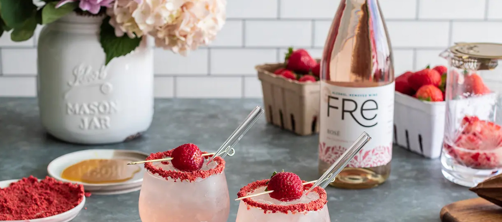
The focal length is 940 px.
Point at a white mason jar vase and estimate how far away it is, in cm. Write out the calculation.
Location: (91, 85)
Endpoints: (43, 28), (135, 136)
Size in the image = sqrt((135 - 43)^2 + (136 - 28)^2) = 142 px
True size ≈ 16.5 cm
Distance = focal length * true size / size in the image = 940 * 16.5 / 142 = 109.2 cm
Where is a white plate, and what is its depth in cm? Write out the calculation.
Location: (100, 154)
Endpoints: (48, 165), (143, 173)
Size in the image = sqrt((143 - 48)^2 + (173 - 165)^2) = 95 px
True size ≈ 10.3 cm
Distance = focal length * true size / size in the image = 940 * 10.3 / 95 = 101.9 cm
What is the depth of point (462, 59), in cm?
96.2
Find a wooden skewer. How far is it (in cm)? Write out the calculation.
Location: (161, 160)
Endpoints: (127, 163), (214, 153)
Size in the image = sqrt((214 - 127)^2 + (163 - 153)^2) = 88 px
True size ≈ 7.4 cm
Distance = focal length * true size / size in the image = 940 * 7.4 / 88 = 79.0 cm
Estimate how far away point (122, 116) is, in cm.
110.1
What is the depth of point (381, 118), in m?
0.941
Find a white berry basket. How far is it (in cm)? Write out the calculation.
Location: (431, 121)
Endpoints: (394, 133), (494, 101)
Size in the image = sqrt((494 - 394)^2 + (133 - 101)^2) = 105 px
True size ≈ 11.9 cm
Distance = focal length * true size / size in the image = 940 * 11.9 / 105 = 106.5 cm
